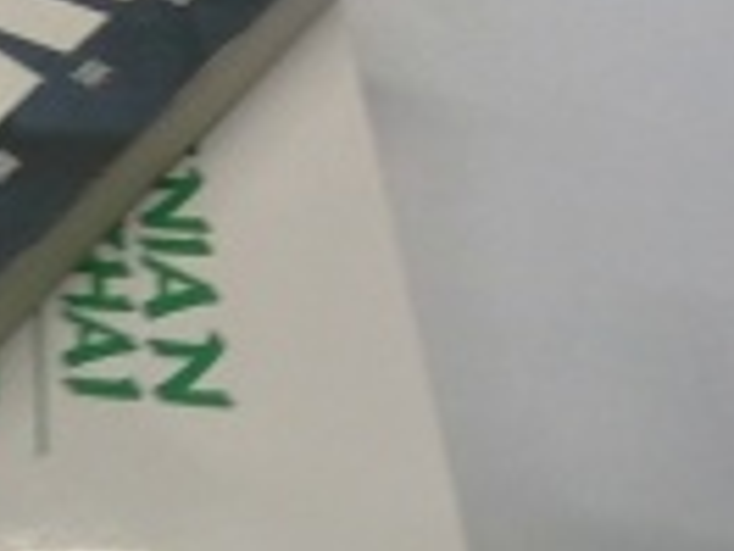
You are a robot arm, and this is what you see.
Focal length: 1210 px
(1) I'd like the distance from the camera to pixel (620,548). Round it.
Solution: Roughly 0.12 m.
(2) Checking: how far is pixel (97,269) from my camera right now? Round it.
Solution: 0.11 m, roughly.
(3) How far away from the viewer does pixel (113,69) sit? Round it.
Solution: Looks like 0.12 m.
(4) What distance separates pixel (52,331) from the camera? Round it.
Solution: 0.11 m or so.
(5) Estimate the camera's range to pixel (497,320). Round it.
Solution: Looks like 0.14 m.
